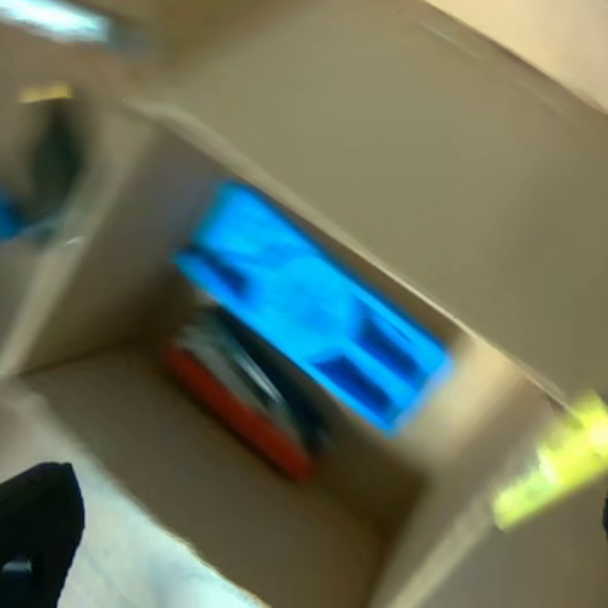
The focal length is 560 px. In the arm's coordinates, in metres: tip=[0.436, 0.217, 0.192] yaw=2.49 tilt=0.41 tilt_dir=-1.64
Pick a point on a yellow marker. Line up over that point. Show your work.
Yellow marker: at (581, 450)
Going straight down, the gripper lands at: (426, 335)
Gap right in the picture ~ 0.059 m
Gap up in the picture ~ -0.024 m
Picture right, in the arm's axes = (cos(yaw), sin(yaw)) = (cos(2.49), sin(2.49)) = (-0.795, 0.606)
Picture up, in the arm's axes = (-sin(yaw), cos(yaw)) = (-0.606, -0.795)
Move = gap right * picture right + gap up * picture up = 0.059 * (-0.795, 0.606) + (-0.024) * (-0.606, -0.795) = (-0.032, 0.055) m
New position = tip + move = (0.436, 0.217) + (-0.032, 0.055) = (0.404, 0.272) m
Distance to move = sqrt((-0.032)**2 + 0.055**2) = 0.064 m
Lined up already (within 0.02 m)? 0.064 >= 0.02, so no
